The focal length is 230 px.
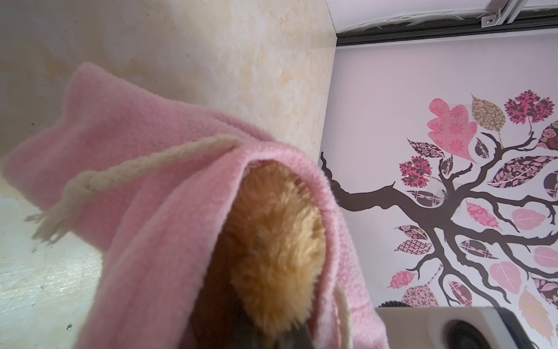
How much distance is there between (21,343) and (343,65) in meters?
0.887

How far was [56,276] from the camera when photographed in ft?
0.522

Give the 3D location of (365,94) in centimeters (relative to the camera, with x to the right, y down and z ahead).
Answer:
(28.2, -24.9, 75.9)

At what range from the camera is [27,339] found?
0.151 metres

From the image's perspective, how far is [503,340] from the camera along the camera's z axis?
12.4cm

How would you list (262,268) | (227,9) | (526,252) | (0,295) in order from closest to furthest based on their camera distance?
(262,268), (0,295), (227,9), (526,252)

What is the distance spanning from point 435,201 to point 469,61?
38.3cm

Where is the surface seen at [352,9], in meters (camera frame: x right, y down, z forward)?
(0.221, -0.469, 0.672)

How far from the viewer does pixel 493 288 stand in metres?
0.612

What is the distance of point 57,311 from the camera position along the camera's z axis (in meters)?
0.164

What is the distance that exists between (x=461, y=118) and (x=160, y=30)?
0.767 m

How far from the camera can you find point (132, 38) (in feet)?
0.571

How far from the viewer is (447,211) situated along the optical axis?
25.80 inches

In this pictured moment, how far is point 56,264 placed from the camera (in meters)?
0.157

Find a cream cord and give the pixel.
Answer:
(147, 170)

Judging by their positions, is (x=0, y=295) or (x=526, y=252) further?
(x=526, y=252)

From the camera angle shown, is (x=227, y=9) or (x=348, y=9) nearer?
(x=227, y=9)

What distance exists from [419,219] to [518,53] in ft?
1.571
